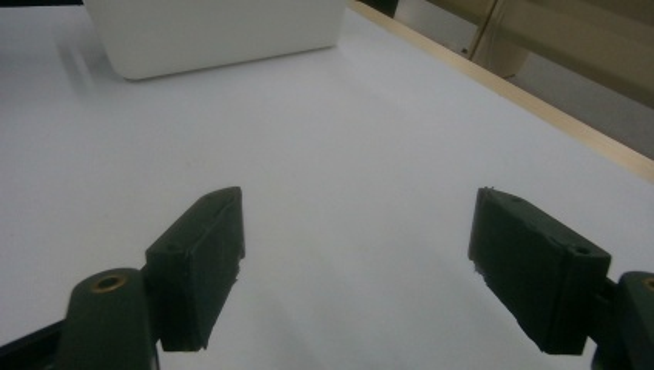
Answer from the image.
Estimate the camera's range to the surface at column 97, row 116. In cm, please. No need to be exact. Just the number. 28
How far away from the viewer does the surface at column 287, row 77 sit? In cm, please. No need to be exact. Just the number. 37
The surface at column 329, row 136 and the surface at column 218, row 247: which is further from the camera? surface at column 329, row 136
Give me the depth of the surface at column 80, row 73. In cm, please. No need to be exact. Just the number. 32
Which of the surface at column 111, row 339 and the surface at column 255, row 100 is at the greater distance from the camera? surface at column 255, row 100
